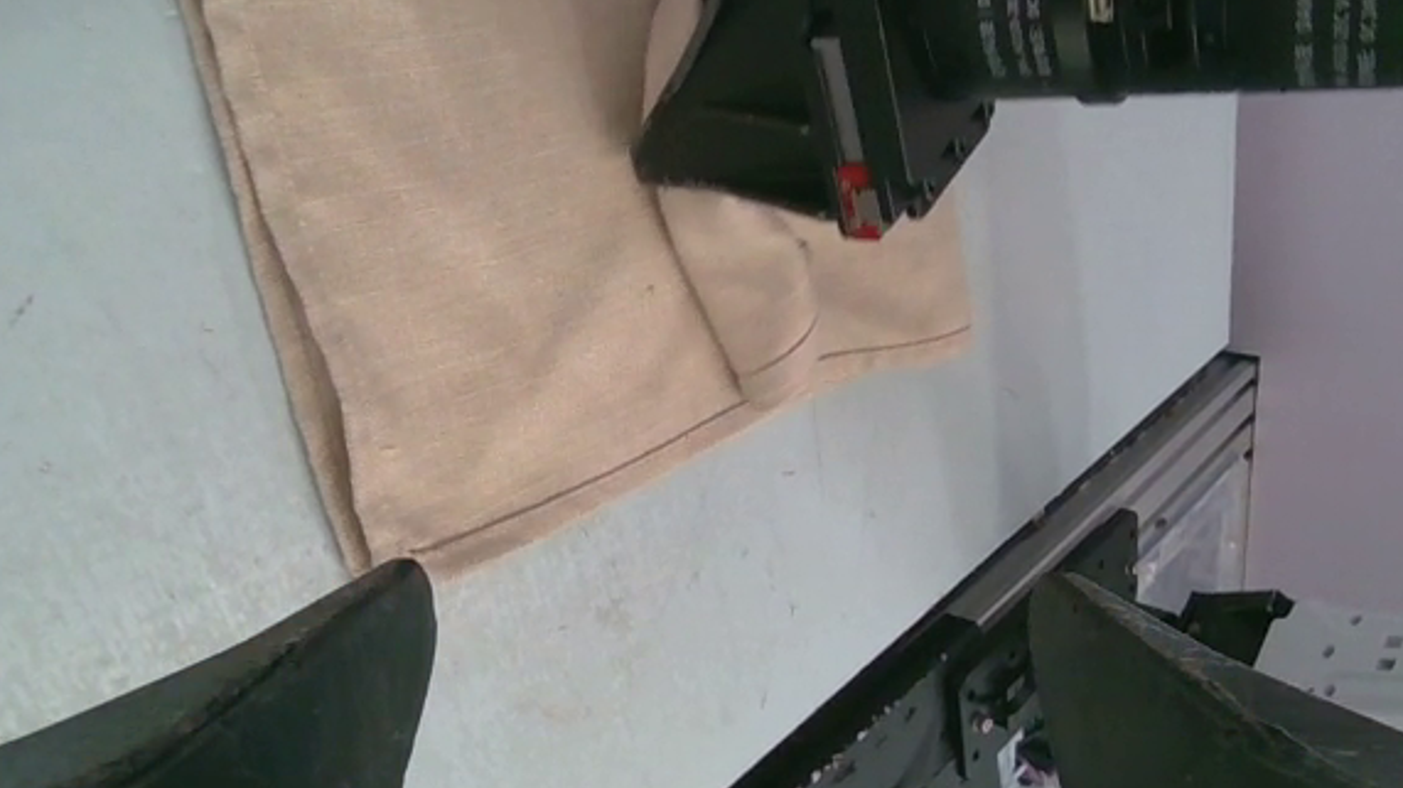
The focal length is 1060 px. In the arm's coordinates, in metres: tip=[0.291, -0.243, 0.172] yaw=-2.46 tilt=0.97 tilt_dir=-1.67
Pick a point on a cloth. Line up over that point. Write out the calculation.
Cloth: pixel (536, 327)
Spot straight below the gripper: (251, 426)
Offset right in the image ~ 0.086 m
Offset up in the image ~ 0.017 m
Image right, in the arm's axes = (cos(yaw), sin(yaw)) = (cos(-2.46), sin(-2.46)) = (-0.777, -0.630)
Image up, in the arm's axes = (-sin(yaw), cos(yaw)) = (0.630, -0.777)
Move = offset right * image right + offset up * image up = 0.086 * (-0.777, -0.630) + 0.017 * (0.630, -0.777) = (-0.056, -0.067) m
Target = tip + move = (0.291, -0.243) + (-0.056, -0.067) = (0.235, -0.310) m
Distance to move = sqrt((-0.056)**2 + (-0.067)**2) = 0.087 m
Lined up to begin with (within 0.02 m)? 0.087 >= 0.02, so no
